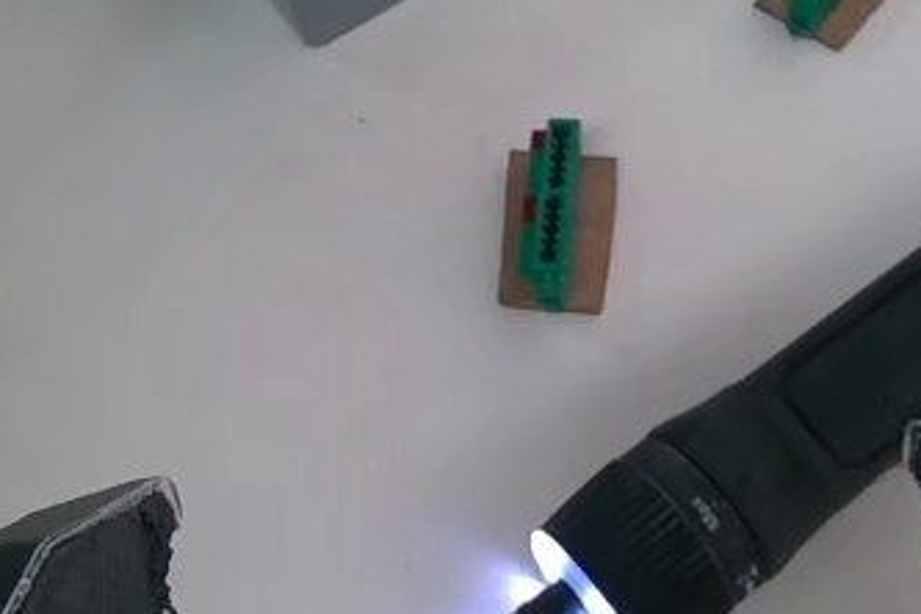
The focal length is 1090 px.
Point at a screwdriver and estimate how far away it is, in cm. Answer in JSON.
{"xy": [687, 521], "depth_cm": 19.5}
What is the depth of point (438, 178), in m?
0.287
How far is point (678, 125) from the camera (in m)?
0.286
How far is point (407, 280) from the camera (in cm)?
27.7
